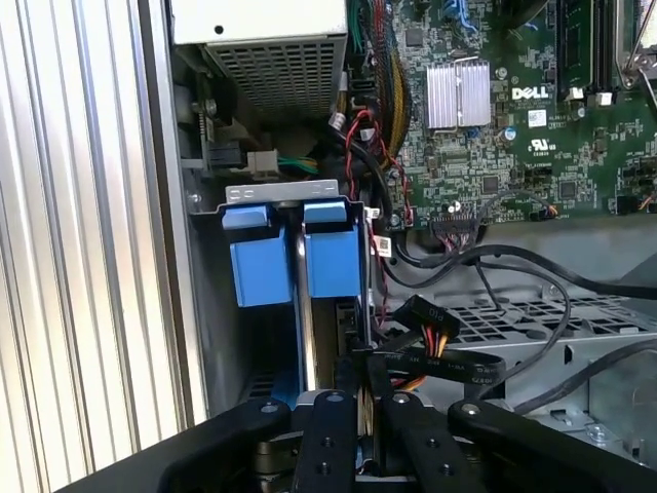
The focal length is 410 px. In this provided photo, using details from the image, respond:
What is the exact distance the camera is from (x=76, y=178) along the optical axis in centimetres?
31.0

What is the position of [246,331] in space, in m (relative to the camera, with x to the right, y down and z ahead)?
(-0.051, 0.049, 0.249)

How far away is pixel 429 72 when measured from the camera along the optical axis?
0.917 feet

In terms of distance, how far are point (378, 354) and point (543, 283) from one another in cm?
20.6

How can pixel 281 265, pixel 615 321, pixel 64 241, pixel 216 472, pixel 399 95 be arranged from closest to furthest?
pixel 216 472, pixel 281 265, pixel 399 95, pixel 615 321, pixel 64 241

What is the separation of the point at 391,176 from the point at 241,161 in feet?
0.455

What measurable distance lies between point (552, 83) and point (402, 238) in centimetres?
15.3

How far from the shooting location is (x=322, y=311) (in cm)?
17.1

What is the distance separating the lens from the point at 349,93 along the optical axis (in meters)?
0.283

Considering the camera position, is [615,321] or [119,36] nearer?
[615,321]

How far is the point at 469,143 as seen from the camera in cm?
29.1

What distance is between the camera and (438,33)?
0.921 ft

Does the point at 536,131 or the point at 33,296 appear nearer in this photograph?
the point at 536,131

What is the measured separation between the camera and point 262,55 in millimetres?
158

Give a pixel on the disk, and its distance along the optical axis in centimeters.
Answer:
(333,265), 16.3 centimeters

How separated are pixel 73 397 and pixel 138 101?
246 millimetres

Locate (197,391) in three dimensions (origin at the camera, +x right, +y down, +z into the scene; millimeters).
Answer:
(-52, 55, 158)

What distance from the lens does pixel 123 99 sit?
0.305 metres
